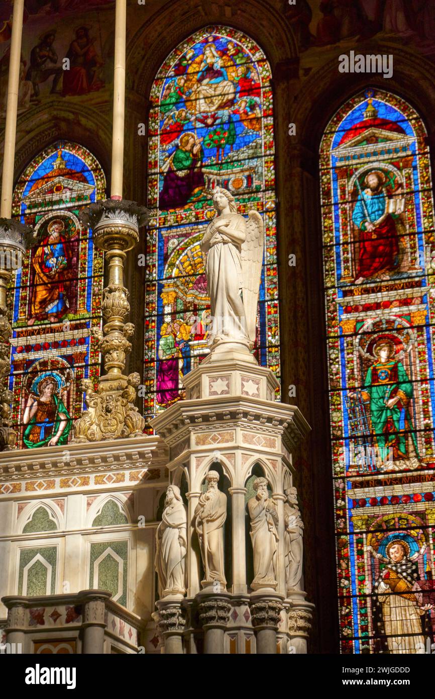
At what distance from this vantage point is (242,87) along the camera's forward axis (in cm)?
1614

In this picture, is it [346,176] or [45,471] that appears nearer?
[45,471]

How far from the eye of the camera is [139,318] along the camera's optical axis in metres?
14.9

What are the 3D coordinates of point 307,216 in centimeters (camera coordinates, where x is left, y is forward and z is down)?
(-107, 1480, -158)

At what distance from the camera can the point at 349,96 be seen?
15.6 m

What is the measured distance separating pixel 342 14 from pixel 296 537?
926cm

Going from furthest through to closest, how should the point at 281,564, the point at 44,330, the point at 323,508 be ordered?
the point at 44,330, the point at 323,508, the point at 281,564

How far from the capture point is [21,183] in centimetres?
1680

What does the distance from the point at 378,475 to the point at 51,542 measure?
5192 millimetres

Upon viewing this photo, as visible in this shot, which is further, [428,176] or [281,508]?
[428,176]

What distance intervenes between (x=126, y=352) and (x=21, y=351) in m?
5.84

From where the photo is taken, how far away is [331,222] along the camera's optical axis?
48.8ft

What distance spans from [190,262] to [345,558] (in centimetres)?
436

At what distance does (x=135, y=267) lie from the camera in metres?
15.2

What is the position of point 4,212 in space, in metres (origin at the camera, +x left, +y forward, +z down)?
(1.77, 10.30, -1.13)

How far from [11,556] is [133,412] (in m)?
1.38

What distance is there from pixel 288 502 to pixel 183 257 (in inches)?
280

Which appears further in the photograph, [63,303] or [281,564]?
[63,303]

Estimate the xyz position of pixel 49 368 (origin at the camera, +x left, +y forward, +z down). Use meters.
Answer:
(2.05, 15.16, 0.23)

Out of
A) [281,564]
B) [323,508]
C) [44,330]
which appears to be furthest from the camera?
[44,330]

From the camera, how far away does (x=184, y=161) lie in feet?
52.5

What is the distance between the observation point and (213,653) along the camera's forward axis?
7.04m

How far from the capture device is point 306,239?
14.6m
